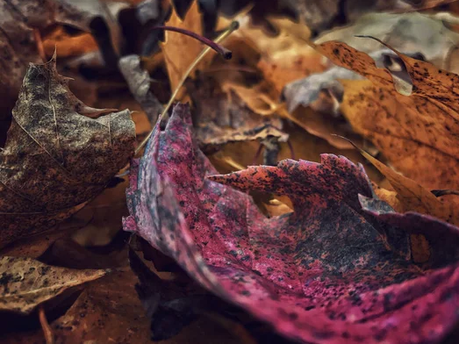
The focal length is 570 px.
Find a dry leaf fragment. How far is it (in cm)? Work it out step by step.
Location: (182, 45)
Edge pixels: (174, 89), (194, 0)
Apparent span = sqrt((194 - 174)**2 + (89 - 0)**2) = 91 px
Physical span ~ 3.4 cm
Distance = focal length * physical span / apparent span = 570 * 3.4 / 91 = 21.3 cm
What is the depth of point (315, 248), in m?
0.147
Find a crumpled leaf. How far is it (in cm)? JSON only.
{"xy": [419, 197], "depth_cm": 14.0}
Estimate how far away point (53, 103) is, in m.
0.154
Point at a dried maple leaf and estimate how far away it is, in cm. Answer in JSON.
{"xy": [443, 132], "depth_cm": 16.9}
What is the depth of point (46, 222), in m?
0.155
